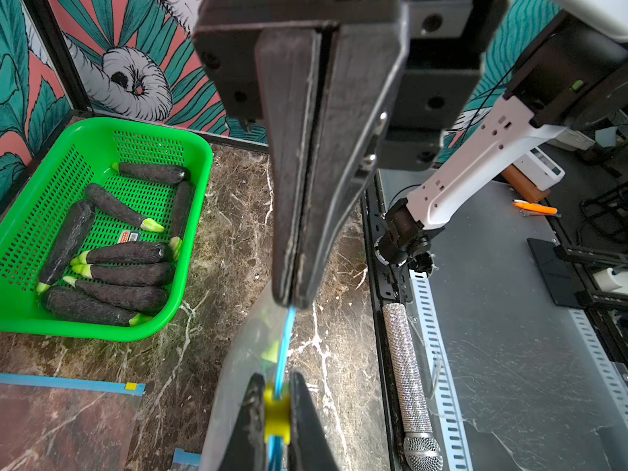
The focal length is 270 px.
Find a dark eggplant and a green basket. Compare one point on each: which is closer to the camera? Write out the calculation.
Dark eggplant: pixel (81, 216), depth ~ 47.9 cm
Green basket: pixel (0, 300), depth ~ 37.0 cm
Depths: 37.0 < 47.9
Closer: green basket
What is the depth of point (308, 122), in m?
0.08
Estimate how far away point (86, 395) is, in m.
0.38
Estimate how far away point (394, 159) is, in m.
0.12
